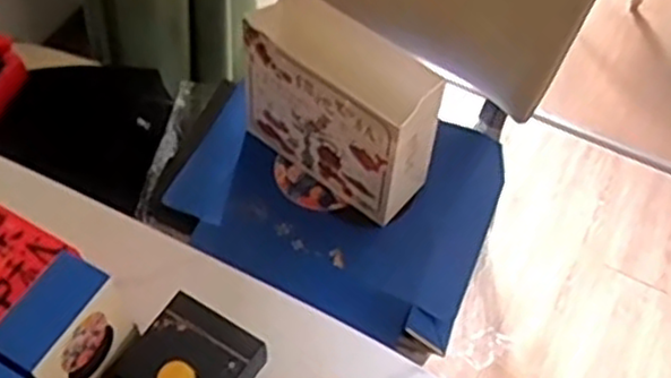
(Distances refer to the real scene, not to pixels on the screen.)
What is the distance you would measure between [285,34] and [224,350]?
53.5 centimetres

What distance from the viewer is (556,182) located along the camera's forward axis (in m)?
1.681

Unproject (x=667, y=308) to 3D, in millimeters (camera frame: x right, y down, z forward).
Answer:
(646, 233, 1557)

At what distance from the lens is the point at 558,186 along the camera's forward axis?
1675 millimetres

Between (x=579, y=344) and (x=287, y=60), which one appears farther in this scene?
(x=579, y=344)

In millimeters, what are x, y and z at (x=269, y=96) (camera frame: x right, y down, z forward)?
(-89, -124, 1084)

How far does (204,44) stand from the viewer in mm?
1556

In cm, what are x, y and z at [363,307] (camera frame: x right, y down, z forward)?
(3.7, 15.3, 103.4)

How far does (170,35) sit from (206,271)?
86.7cm

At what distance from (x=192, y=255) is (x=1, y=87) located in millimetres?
605

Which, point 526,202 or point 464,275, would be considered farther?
point 526,202

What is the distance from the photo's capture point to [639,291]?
157.0 cm

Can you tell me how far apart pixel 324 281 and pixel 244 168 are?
22.0 centimetres

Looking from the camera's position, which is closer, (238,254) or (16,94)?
(238,254)

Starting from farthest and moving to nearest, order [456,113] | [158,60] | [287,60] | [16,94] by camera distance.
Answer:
[158,60] > [456,113] > [16,94] > [287,60]

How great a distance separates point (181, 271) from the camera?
0.758 metres

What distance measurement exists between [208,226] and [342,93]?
0.275m

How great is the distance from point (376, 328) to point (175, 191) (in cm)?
33.1

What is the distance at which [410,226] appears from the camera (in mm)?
1107

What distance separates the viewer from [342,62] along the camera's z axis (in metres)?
1.033

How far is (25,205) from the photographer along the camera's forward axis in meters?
0.777

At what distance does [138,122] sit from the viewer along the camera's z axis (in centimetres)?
124.0

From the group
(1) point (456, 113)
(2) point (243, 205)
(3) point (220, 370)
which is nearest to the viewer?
(3) point (220, 370)
